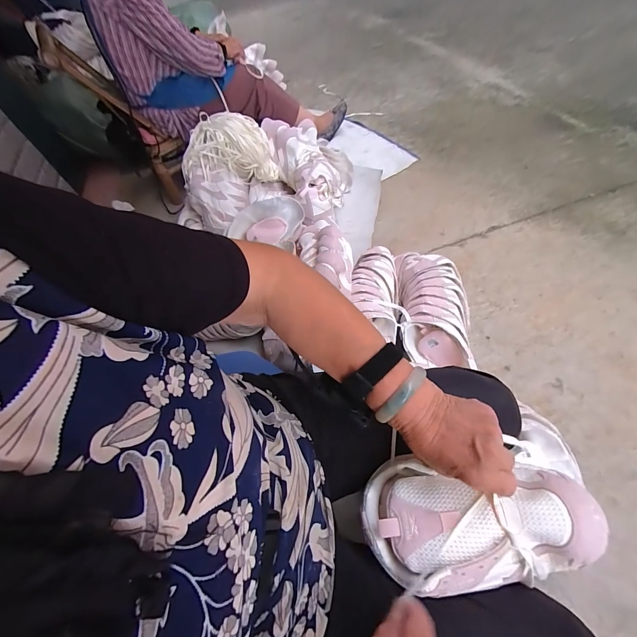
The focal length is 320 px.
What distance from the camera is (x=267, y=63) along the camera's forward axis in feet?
4.34

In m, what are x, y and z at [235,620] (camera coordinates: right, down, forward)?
(-0.051, 0.186, 0.196)

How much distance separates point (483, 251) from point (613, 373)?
48.5 centimetres

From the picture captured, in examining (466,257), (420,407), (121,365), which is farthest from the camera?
(466,257)

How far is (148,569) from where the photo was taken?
0.17m

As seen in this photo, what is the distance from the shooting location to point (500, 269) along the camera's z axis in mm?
1013

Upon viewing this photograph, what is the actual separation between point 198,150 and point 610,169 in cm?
154.5

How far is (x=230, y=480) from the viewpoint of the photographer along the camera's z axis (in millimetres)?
212

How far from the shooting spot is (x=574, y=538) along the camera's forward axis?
0.944 feet

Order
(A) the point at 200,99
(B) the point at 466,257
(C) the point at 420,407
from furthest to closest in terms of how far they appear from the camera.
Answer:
1. (A) the point at 200,99
2. (B) the point at 466,257
3. (C) the point at 420,407

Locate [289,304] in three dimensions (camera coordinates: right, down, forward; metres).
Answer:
(-0.027, -0.013, 0.293)

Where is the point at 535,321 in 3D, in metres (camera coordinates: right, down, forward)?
(0.615, 0.009, 0.901)

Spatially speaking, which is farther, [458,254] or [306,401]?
[458,254]

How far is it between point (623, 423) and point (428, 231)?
738 millimetres

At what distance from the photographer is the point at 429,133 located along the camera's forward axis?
150.6 cm

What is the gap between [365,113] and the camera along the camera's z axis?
1710 mm

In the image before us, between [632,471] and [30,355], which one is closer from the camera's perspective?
[30,355]

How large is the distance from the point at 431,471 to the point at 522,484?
4.05 inches

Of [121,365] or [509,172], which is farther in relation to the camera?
[509,172]

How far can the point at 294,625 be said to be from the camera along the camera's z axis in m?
0.26

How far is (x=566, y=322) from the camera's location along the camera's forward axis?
88.5 centimetres

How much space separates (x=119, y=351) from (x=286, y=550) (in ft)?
0.70

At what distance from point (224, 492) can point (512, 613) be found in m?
0.31
